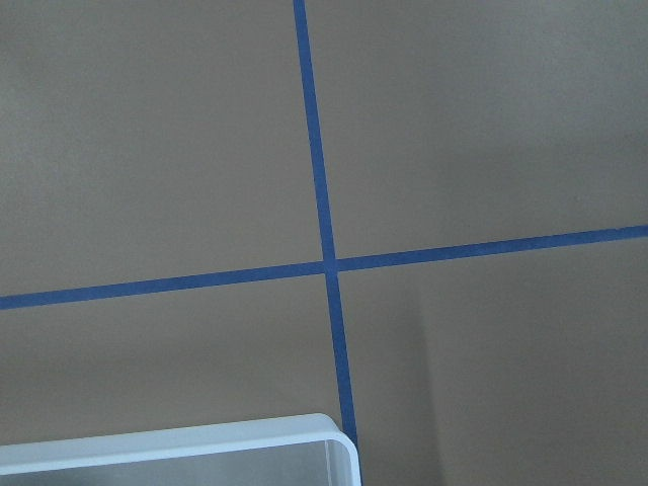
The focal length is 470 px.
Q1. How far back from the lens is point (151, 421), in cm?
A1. About 34.7 cm from the camera.

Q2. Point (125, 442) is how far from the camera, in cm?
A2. About 29.8 cm from the camera.

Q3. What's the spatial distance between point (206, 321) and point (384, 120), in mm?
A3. It's about 212 mm.

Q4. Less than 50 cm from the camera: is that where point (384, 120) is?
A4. Yes

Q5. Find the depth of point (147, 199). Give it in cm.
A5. 37.1 cm, roughly.

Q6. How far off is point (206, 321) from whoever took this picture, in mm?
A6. Around 358 mm.

